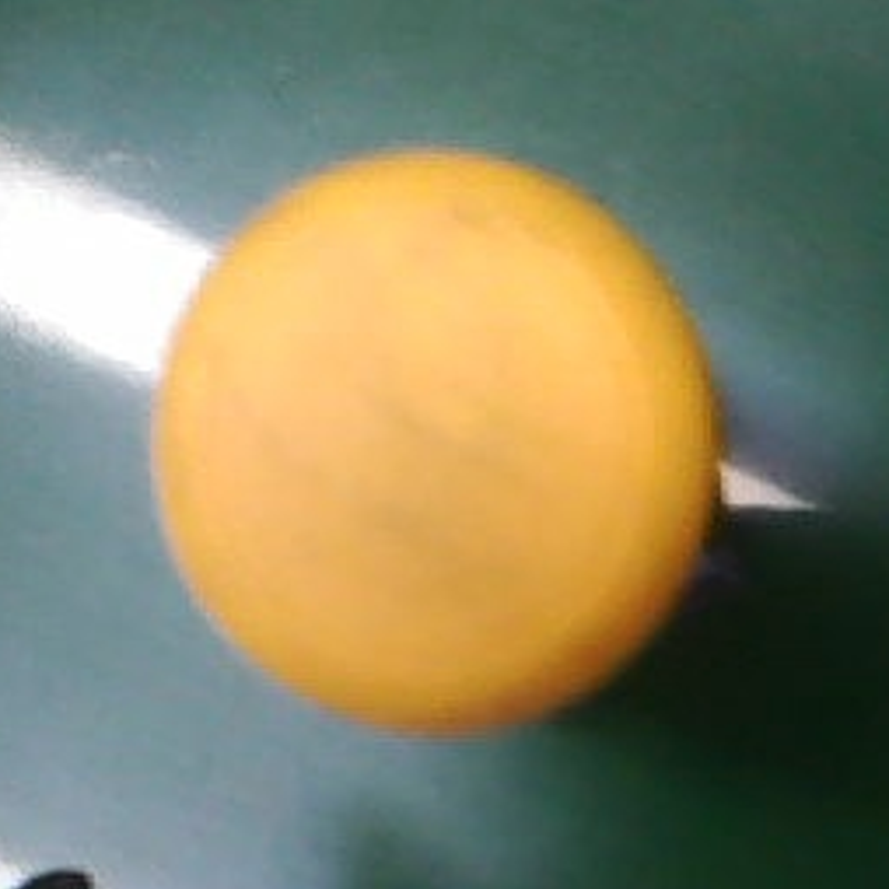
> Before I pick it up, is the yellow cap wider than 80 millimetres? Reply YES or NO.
NO
